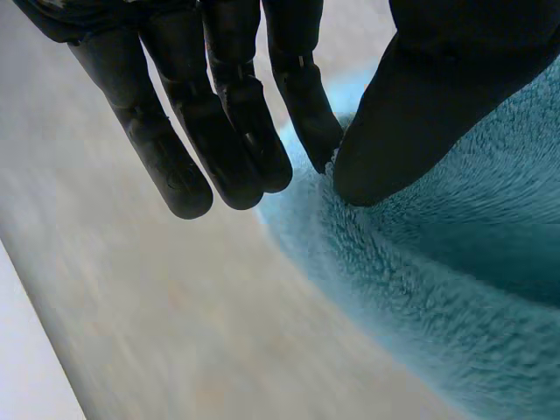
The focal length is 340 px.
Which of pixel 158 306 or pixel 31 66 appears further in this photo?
pixel 31 66

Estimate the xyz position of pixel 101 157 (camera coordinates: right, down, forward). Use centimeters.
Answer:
(-37.8, -11.6, 71.9)

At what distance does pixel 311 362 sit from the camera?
1.809 ft

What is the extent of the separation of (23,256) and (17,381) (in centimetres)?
27.1

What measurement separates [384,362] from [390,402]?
0.056m

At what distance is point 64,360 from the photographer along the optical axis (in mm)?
587

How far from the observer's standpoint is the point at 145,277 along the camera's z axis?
0.629 meters

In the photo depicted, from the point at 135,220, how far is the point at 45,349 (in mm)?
260

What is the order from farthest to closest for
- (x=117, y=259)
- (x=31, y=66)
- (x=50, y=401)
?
(x=31, y=66), (x=117, y=259), (x=50, y=401)

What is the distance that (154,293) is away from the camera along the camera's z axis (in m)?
0.617

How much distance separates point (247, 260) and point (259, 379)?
0.197 m

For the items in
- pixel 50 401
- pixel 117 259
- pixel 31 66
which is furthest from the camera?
pixel 31 66

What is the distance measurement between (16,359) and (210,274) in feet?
1.016

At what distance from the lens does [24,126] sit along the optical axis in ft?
2.481

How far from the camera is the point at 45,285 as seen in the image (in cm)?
64.3

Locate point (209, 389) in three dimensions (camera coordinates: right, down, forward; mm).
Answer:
(-116, 287, 554)

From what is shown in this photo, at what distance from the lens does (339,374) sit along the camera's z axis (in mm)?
540

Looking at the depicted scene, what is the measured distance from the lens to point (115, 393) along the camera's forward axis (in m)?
0.567

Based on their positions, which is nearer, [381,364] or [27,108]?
[381,364]

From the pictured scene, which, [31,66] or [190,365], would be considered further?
[31,66]

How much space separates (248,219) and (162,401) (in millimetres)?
336

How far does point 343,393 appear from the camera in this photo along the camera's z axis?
531 millimetres

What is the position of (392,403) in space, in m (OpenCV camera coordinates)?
(0.170, 0.291, 0.518)
